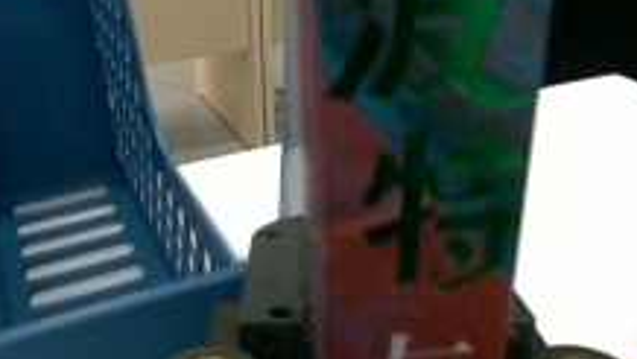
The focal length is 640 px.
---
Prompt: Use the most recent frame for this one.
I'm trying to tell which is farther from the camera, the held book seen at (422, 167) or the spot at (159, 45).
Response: the spot at (159, 45)

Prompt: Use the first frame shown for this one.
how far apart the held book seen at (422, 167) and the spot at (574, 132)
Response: 48.6 cm

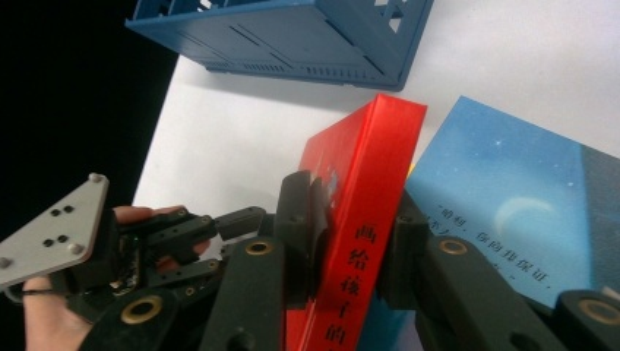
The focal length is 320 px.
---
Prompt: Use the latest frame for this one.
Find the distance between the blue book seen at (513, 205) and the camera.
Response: 12.7 cm

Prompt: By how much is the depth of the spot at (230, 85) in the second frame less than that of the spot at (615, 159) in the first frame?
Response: 13.0 cm

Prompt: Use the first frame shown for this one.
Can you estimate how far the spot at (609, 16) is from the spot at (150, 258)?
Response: 124.4 cm

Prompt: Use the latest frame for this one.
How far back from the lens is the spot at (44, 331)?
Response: 18.7 cm

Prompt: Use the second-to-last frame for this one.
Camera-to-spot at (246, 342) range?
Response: 7.8 cm

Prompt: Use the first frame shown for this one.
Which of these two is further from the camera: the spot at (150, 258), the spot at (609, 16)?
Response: the spot at (609, 16)

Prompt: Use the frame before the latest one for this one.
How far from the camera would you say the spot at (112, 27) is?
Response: 31.2 cm

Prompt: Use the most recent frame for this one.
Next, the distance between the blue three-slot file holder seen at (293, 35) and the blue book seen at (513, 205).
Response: 14.0 cm

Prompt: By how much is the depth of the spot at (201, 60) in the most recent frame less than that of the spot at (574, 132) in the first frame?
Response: 17.0 cm

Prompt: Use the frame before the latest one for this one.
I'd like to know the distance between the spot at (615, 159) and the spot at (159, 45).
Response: 135.5 cm

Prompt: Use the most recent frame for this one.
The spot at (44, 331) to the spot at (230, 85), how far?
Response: 25.0 cm

